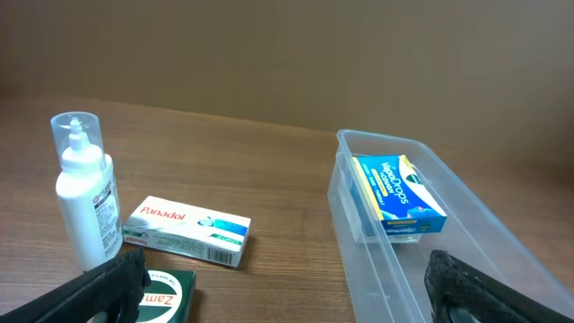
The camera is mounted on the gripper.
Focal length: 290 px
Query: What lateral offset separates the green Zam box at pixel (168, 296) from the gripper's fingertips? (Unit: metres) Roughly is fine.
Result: Close to 0.09 metres left.
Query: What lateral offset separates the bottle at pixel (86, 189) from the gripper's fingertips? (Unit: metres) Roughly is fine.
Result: Close to 0.15 metres left.
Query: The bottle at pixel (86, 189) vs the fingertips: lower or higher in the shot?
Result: The bottle at pixel (86, 189) is higher in the shot.
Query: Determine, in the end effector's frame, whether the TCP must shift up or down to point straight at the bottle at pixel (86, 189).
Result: Go down.
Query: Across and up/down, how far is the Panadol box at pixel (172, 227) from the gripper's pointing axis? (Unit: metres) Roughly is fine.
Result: Shift 0.11 metres left and 0.11 metres down.
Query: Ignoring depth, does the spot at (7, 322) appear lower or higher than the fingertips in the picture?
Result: The spot at (7, 322) is lower in the picture.
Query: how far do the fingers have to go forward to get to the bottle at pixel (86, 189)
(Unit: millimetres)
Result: I'd say 118 millimetres.
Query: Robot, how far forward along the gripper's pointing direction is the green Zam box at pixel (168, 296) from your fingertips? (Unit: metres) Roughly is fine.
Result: 0.09 metres along the approach axis.
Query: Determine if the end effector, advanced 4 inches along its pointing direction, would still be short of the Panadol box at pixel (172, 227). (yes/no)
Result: yes
